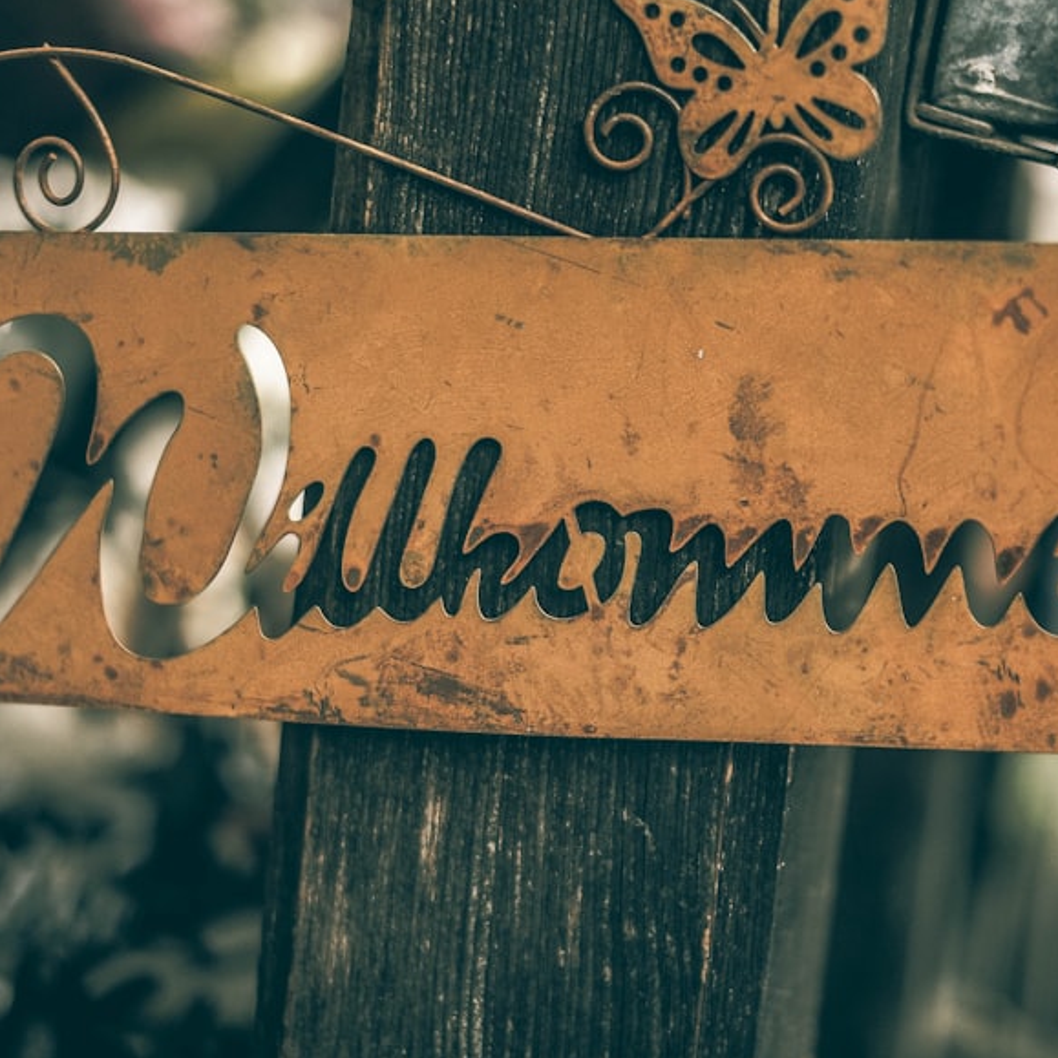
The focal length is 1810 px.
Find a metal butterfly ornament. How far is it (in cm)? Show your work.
Position in the image: (770, 64)
Endpoints: (664, 83), (883, 46)
Span in the image = sqrt((883 - 664)^2 + (83 - 46)^2) = 222 px
Physical span ≈ 4.4 cm
Distance = focal length * physical span / span in the image = 1810 * 4.4 / 222 = 35.9 cm
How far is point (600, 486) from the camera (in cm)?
35.7
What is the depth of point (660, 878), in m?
0.368
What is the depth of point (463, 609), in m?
0.362
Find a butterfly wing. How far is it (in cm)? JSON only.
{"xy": [837, 57], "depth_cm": 35.4}
